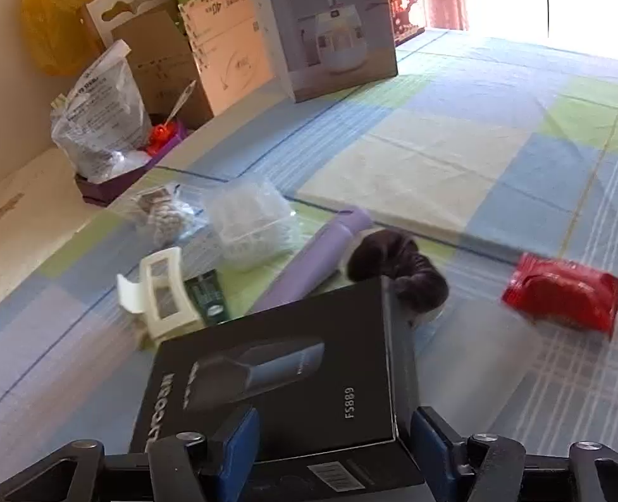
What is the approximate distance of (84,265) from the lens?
399mm

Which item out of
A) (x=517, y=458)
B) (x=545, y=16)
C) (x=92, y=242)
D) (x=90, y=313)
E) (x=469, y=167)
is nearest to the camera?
(x=517, y=458)

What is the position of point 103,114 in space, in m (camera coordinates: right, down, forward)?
(-0.536, -0.366, 1.124)

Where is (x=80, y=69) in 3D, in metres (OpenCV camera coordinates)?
(-0.774, -0.632, 1.391)

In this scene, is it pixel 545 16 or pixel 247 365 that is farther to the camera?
pixel 545 16

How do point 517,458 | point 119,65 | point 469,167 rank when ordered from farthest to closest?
point 119,65
point 469,167
point 517,458

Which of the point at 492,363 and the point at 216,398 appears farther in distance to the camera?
the point at 492,363

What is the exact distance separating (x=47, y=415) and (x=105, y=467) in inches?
9.56

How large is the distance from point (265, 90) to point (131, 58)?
2.701 feet

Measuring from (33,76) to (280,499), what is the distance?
177.4 centimetres

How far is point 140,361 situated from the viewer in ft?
0.971

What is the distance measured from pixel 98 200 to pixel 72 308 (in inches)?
32.04

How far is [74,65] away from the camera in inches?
54.29

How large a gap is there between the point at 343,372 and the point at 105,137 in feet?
3.825

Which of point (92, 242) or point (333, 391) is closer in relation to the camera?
point (333, 391)

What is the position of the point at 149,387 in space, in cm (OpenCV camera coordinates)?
(-7.4, 6.1, 20.4)

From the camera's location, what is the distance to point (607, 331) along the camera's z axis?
220mm

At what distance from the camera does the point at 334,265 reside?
30.1 centimetres

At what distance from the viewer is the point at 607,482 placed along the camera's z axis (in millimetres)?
70

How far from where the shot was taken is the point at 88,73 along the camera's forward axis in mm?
1047

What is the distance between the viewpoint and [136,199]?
40.9cm

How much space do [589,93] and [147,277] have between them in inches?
19.38

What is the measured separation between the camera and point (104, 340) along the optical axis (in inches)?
12.52
